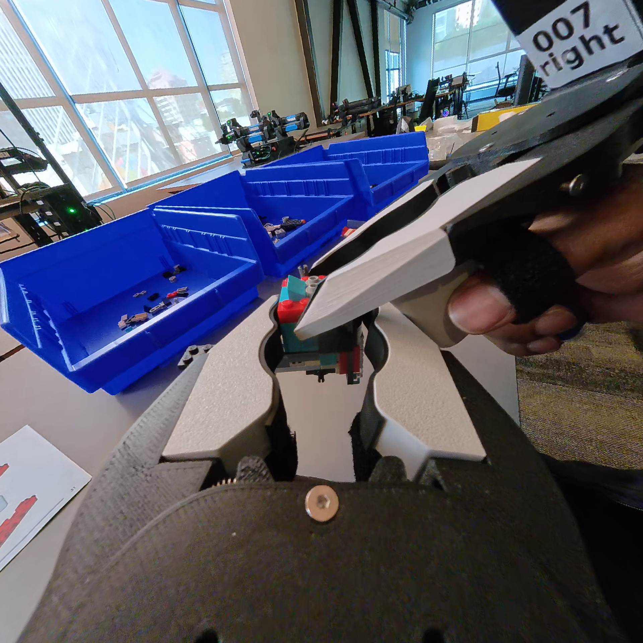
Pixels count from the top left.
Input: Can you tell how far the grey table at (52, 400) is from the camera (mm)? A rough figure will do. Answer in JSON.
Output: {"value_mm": 278}
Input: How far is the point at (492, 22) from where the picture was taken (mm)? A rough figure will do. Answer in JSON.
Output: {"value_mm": 4998}
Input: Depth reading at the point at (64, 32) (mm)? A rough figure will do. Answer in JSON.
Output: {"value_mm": 2065}
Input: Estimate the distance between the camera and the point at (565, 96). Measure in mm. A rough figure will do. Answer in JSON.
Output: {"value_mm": 112}
